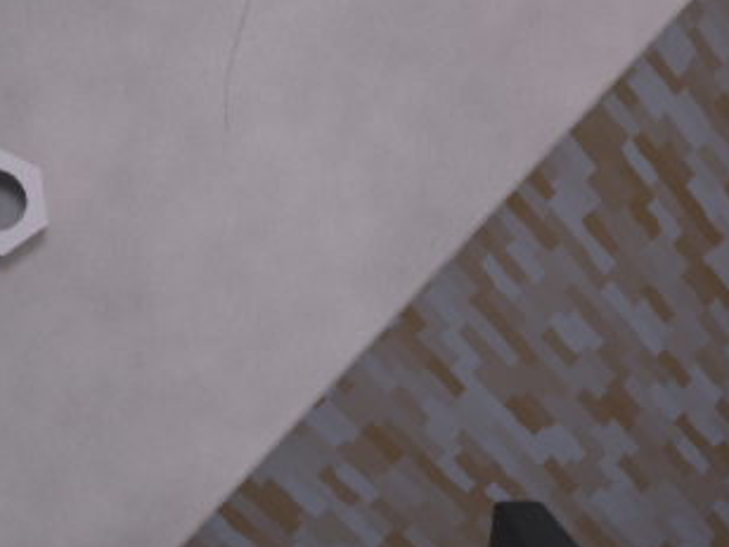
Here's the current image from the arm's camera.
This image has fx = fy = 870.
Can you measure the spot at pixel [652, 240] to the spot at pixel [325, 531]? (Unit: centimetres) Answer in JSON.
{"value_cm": 63}
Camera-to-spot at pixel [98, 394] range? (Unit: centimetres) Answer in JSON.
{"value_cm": 19}
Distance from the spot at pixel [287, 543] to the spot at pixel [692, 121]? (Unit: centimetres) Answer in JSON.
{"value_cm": 83}
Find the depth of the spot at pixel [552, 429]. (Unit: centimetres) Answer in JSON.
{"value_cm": 131}
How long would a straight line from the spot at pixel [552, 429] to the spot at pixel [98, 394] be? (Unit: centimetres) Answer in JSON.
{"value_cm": 119}
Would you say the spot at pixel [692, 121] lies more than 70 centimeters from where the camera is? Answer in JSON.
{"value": true}
